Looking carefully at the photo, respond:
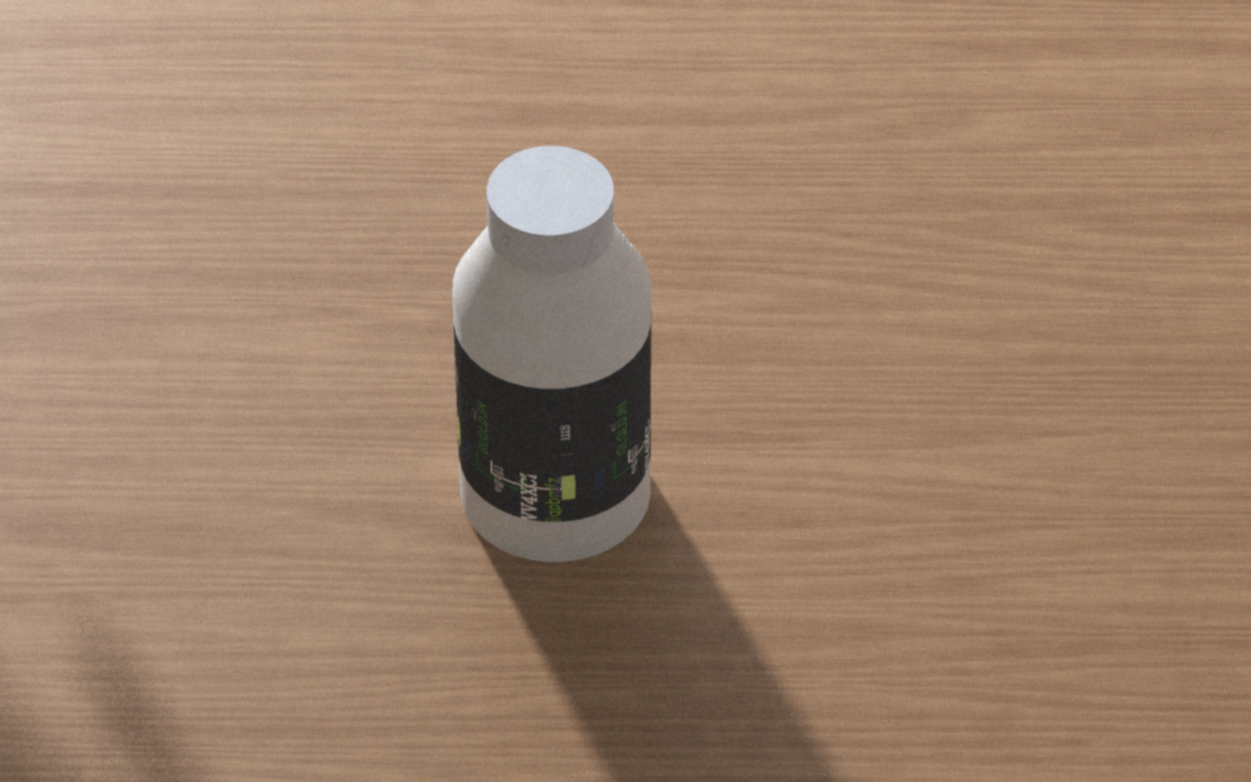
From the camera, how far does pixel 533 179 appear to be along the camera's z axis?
3.727 feet

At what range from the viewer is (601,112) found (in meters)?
1.305

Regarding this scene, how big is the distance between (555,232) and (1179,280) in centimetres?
21.2

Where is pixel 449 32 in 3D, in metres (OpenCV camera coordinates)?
(-0.049, -0.099, 1.327)

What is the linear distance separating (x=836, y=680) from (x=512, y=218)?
0.142 meters

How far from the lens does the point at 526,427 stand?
3.805 feet

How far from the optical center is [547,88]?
4.304 feet

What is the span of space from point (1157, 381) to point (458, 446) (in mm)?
184

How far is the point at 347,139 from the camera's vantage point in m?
1.298

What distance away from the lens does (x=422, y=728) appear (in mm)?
1158

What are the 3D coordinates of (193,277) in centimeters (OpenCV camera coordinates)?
(-11.4, -3.0, 126.3)

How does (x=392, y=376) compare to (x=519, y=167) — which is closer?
(x=519, y=167)

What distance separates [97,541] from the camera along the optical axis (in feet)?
3.936

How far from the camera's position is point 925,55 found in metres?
1.321

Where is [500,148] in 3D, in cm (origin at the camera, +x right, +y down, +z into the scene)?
(-3.4, -6.6, 129.6)

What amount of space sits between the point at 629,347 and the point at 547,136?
160 millimetres

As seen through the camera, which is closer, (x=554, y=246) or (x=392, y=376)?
(x=554, y=246)

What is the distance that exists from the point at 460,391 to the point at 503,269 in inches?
1.82

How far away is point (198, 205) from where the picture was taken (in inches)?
50.43

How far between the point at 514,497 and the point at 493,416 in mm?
27
